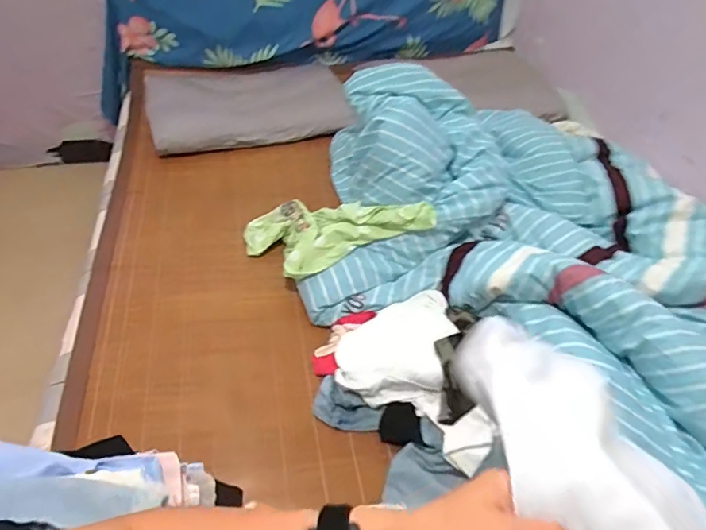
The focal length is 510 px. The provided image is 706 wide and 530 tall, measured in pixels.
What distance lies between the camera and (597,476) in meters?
0.338

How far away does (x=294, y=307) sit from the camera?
3.913ft

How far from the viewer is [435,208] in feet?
4.004

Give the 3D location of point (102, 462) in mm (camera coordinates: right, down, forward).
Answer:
(-298, 235, 599)

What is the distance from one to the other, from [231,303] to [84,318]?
33.0 centimetres

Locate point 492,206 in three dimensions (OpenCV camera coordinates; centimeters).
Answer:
(32.4, -13.7, 120.6)

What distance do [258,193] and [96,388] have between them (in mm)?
689

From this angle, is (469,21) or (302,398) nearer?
(302,398)

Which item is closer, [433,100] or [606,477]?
[606,477]

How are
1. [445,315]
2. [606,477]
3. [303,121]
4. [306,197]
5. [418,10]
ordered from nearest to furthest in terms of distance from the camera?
[606,477] < [445,315] < [306,197] < [303,121] < [418,10]

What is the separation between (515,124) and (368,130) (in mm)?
585

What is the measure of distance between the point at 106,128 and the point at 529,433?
2204 mm

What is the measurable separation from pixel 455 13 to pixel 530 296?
1.355 m

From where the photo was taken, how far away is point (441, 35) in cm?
200.0

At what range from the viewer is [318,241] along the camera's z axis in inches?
48.10

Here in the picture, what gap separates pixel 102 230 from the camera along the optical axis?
1.319 metres

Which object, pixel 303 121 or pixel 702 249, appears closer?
pixel 702 249

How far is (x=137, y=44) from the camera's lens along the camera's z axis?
178.6cm

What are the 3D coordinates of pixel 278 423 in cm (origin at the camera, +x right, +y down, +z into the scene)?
(-14.5, 30.2, 99.0)

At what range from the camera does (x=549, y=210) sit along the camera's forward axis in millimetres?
1335

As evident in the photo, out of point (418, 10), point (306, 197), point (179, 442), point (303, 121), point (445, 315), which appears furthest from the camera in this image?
point (418, 10)

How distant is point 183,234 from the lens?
133.6 centimetres

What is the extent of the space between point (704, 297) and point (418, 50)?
1380 mm
